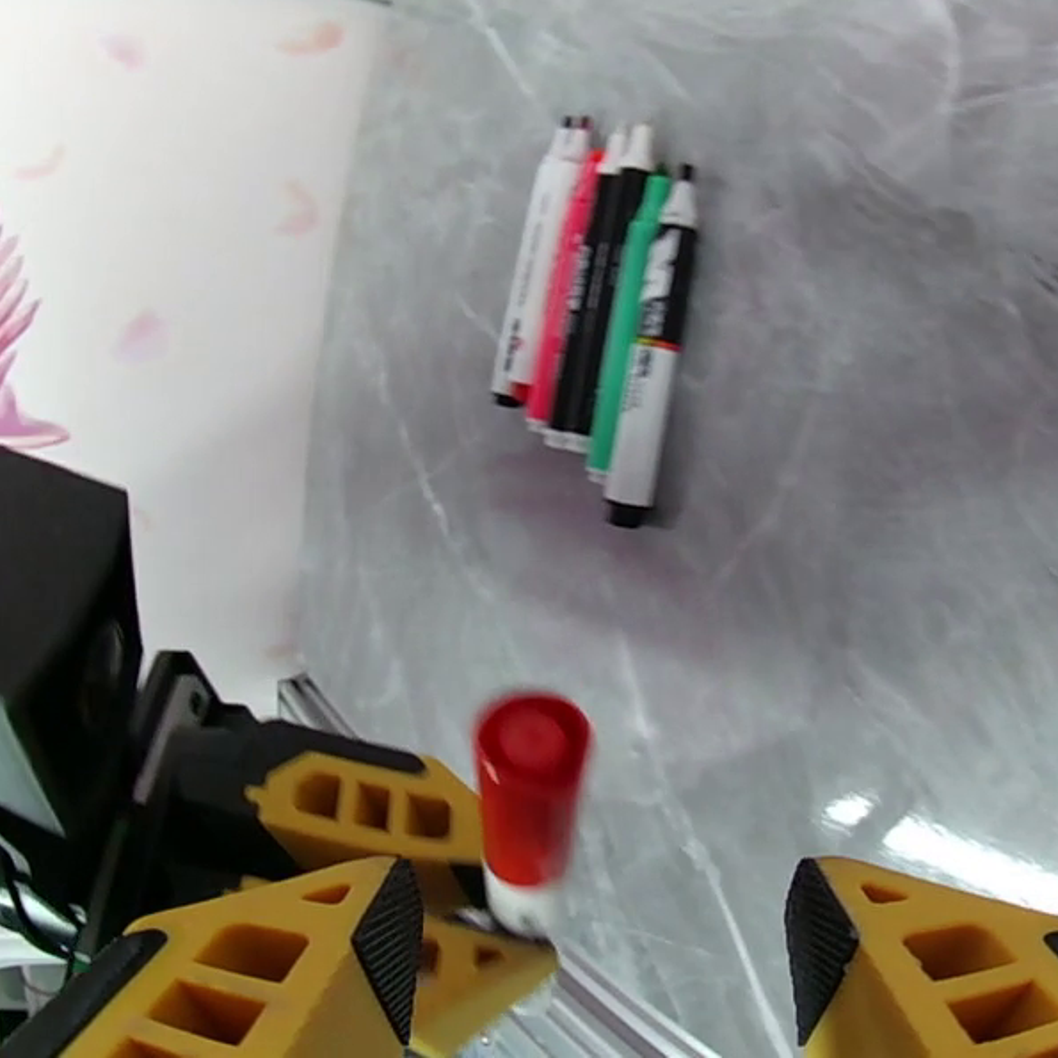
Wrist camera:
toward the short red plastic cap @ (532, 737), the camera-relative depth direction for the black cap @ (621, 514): closer
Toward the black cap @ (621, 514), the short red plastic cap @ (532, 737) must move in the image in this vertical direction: up.
